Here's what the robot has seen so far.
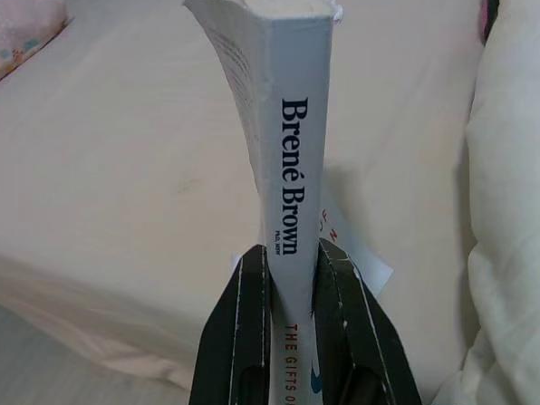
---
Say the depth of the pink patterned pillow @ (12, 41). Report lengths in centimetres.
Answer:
Roughly 87.8 cm
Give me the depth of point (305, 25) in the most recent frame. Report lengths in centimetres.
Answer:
Roughly 6.1 cm
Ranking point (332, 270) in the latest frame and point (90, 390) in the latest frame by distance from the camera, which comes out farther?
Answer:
Point (90, 390) in the latest frame
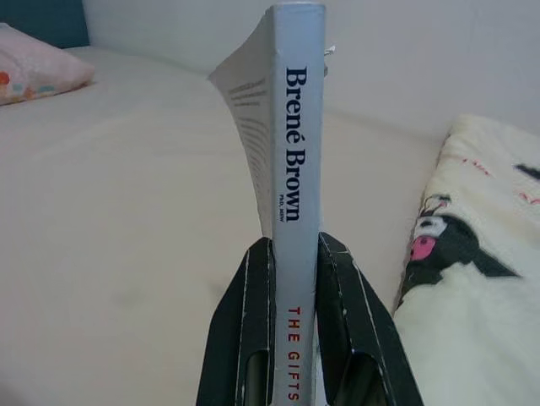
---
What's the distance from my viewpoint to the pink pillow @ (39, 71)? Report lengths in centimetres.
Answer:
Roughly 87.9 cm
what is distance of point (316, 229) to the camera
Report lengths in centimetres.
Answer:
Roughly 8.8 cm
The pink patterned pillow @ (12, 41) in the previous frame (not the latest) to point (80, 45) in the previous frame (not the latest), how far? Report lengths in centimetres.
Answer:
Roughly 14.8 cm
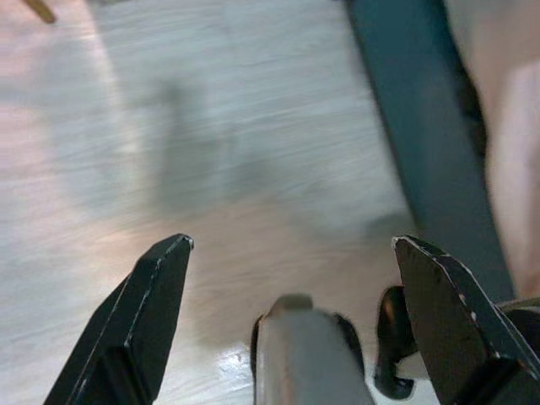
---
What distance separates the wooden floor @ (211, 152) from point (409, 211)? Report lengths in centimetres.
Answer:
Roughly 39.1 cm
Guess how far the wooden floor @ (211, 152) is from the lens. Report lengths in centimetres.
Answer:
Roughly 63.1 cm
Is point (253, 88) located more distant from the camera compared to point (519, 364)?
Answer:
Yep
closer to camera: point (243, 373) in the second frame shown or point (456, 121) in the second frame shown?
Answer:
Point (243, 373) in the second frame shown
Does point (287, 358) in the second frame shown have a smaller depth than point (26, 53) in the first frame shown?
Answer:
Yep
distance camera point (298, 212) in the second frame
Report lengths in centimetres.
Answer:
Roughly 8.6 cm
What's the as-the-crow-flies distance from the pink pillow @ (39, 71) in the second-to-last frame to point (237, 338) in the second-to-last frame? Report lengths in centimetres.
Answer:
Roughly 106.8 cm
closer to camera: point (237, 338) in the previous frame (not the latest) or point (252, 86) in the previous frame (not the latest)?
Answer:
Point (237, 338) in the previous frame (not the latest)
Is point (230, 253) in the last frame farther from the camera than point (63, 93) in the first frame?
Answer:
Nope
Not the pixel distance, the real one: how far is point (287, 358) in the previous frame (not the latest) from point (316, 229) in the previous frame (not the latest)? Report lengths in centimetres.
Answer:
Roughly 4.3 cm
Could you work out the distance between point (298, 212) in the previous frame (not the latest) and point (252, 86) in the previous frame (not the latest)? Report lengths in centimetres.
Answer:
Roughly 3.7 cm
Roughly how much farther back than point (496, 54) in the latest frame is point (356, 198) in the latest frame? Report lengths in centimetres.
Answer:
Roughly 27.7 cm
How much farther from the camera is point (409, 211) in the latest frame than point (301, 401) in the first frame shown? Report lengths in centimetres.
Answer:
54.9 cm
